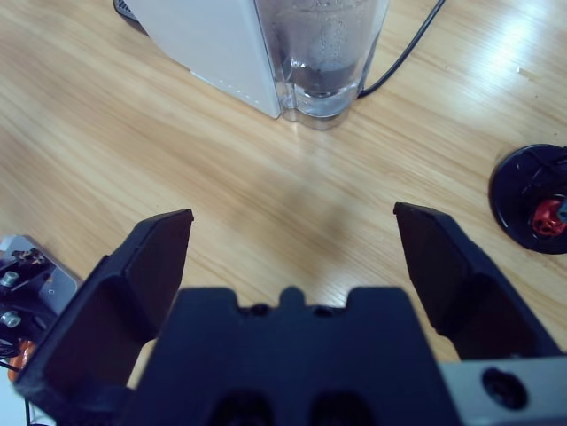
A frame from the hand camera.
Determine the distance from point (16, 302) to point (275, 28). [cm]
35.3 cm
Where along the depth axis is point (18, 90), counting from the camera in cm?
34.1 cm
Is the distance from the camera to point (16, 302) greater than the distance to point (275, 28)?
yes
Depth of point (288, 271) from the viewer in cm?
27.4 cm
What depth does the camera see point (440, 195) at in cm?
27.1 cm
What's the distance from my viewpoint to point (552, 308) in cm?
24.5 cm
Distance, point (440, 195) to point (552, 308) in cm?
14.9 cm
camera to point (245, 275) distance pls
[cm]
27.7 cm
